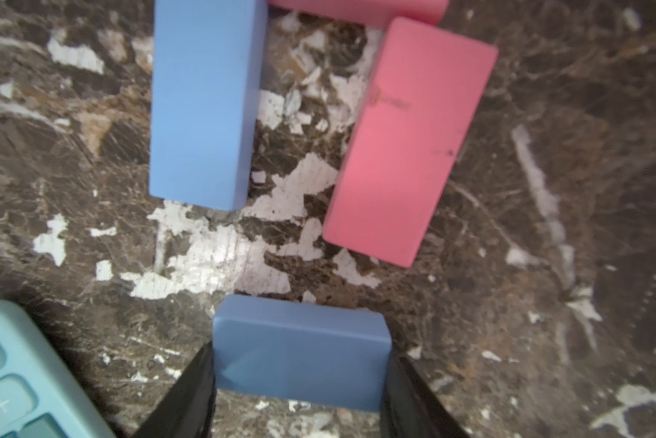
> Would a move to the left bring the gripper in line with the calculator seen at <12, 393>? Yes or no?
Yes.
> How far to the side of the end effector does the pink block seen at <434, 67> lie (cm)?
The left-right offset of the pink block seen at <434, 67> with respect to the end effector is 4 cm right.
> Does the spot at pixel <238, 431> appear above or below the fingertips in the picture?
The spot at pixel <238, 431> appears below the fingertips in the picture.
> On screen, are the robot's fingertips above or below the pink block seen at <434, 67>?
The robot's fingertips appear below the pink block seen at <434, 67> in the frame.
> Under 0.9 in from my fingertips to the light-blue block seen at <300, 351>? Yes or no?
Yes.
